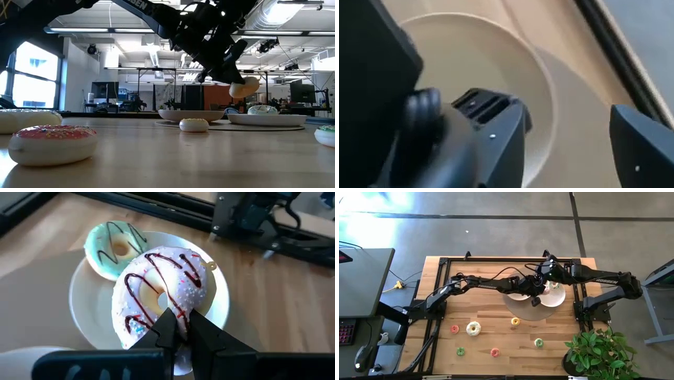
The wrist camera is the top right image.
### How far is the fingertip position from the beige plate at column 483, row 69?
That's about 266 mm.

